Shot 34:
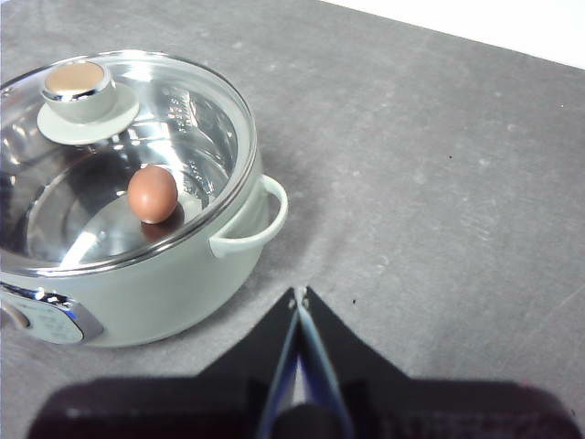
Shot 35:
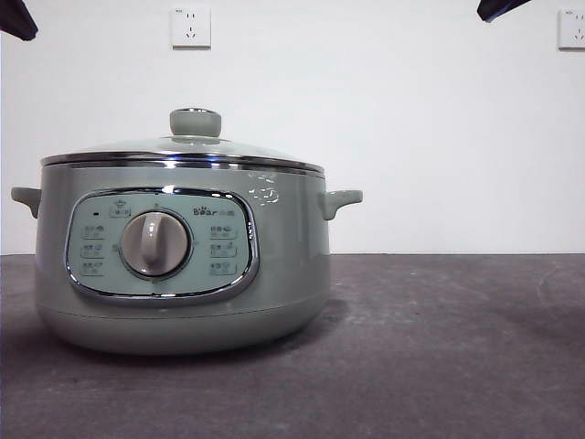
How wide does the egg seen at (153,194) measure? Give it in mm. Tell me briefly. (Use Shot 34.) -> About 44 millimeters, judging by the image.
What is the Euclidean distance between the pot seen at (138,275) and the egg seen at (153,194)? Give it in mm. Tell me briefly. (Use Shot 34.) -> Just about 112 millimeters.
